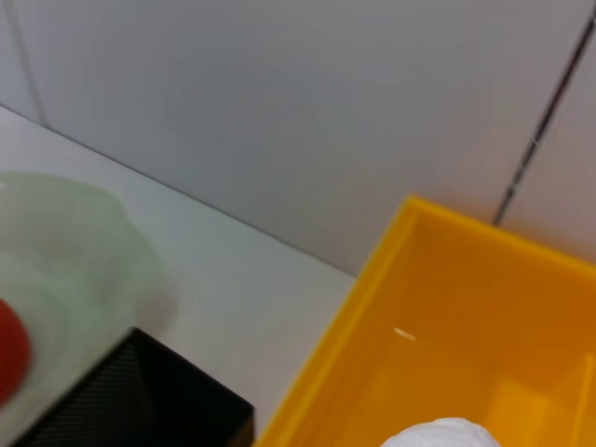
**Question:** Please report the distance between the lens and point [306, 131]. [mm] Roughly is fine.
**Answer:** 369 mm

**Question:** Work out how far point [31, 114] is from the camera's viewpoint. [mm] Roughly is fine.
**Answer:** 529 mm

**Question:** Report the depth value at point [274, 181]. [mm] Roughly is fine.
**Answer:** 413 mm

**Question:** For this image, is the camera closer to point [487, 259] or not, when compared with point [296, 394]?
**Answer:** no

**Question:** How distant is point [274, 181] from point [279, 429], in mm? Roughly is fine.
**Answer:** 205 mm

